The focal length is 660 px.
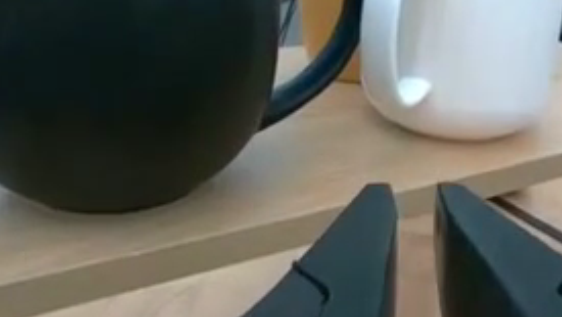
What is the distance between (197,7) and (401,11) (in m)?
0.106

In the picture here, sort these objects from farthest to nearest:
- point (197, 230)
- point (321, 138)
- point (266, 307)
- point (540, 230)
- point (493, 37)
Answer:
1. point (540, 230)
2. point (321, 138)
3. point (493, 37)
4. point (197, 230)
5. point (266, 307)

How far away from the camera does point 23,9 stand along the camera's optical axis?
6.25 inches

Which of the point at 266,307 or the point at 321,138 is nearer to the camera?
the point at 266,307

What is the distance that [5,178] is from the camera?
7.50 inches

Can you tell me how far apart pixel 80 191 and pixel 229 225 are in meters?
0.042

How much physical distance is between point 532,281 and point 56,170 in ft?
0.463

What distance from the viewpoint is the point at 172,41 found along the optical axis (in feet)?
0.549

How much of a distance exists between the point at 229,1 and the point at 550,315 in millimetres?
129

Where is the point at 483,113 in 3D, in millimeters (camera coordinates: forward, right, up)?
(251, 79, 18)

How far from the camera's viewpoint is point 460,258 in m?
0.087

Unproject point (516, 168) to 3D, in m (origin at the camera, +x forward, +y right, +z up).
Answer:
(0.244, 0.090, -0.004)

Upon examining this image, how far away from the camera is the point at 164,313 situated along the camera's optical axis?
409 mm

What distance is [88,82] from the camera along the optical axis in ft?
0.546

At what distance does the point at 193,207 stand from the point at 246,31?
0.187 feet

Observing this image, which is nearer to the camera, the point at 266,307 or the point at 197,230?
the point at 266,307

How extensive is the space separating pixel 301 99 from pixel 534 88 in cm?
9.6

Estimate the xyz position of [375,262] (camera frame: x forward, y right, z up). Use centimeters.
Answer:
(7.7, 1.1, -1.2)

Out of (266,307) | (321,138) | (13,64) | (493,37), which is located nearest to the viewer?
(266,307)

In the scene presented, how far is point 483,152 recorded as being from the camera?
256mm

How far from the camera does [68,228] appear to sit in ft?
0.631

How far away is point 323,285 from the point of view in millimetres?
72

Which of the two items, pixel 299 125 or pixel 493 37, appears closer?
pixel 493 37
